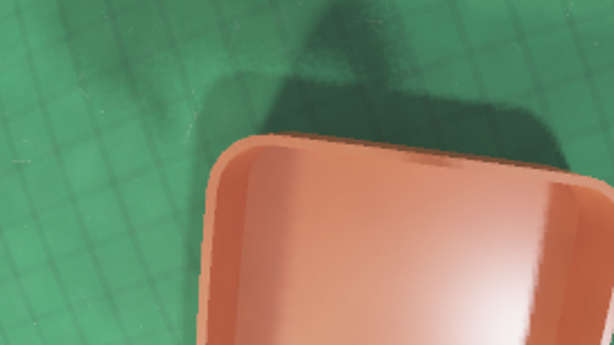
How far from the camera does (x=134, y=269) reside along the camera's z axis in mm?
317

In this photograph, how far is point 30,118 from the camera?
0.318 metres

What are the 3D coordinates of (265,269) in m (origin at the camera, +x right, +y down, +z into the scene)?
(-0.022, 0.049, 0.305)

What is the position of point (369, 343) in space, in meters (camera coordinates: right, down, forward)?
(0.031, 0.088, 0.302)

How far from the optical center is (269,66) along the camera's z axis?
0.299 meters

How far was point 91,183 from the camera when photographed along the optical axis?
31.6 centimetres

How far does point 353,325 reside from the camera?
302mm

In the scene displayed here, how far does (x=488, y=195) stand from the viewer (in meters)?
0.288

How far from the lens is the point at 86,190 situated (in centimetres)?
31.7

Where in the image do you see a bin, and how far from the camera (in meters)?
(398, 319), 0.299 meters

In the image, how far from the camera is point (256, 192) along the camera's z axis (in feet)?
0.991
